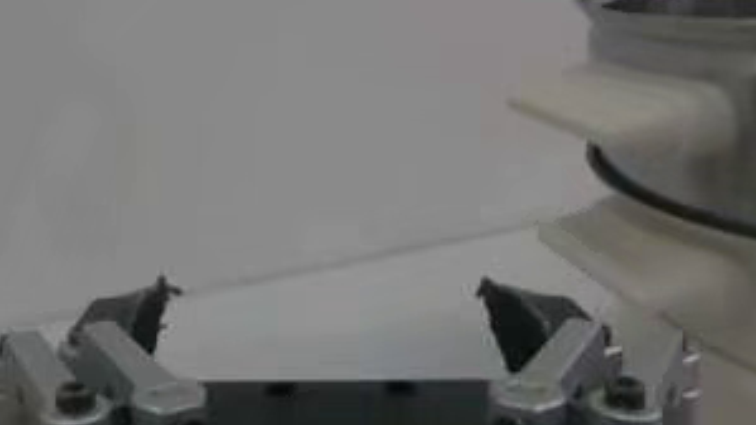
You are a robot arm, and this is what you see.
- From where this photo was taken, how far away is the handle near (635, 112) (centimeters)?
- Roughly 28 cm.
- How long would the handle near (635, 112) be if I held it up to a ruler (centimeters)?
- Roughly 8 cm.
